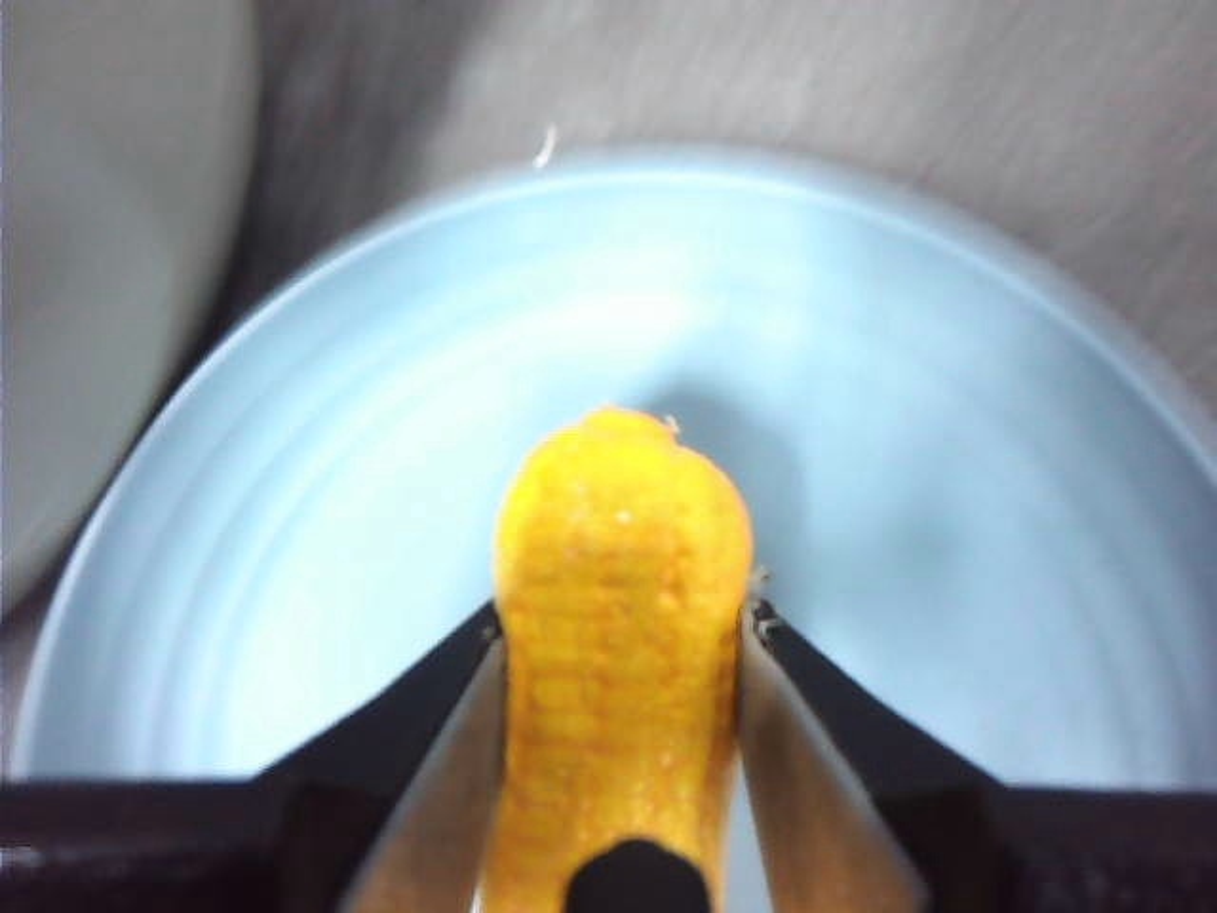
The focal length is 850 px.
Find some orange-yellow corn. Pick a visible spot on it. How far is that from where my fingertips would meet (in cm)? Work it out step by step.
Where the fingertips would meet: pixel (623, 619), depth ~ 13.4 cm
Orange-yellow corn: pixel (622, 546), depth ~ 11.3 cm
Ahead = object depth - fingertip depth = 11.3 - 13.4 = -2.1 cm
Right of the fingertips ~ 0.0 cm
Down from the fingertips ~ -1.4 cm
Straight-line distance = sqrt(ahead**2 + right**2 + down**2) = sqrt((-2.1)**2 + 0.0**2 + (-1.4)**2) = 2.5 cm
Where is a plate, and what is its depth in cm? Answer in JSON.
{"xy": [970, 466], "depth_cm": 14.3}
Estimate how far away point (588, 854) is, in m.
0.109
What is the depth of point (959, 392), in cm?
14.3
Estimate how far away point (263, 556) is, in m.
0.157
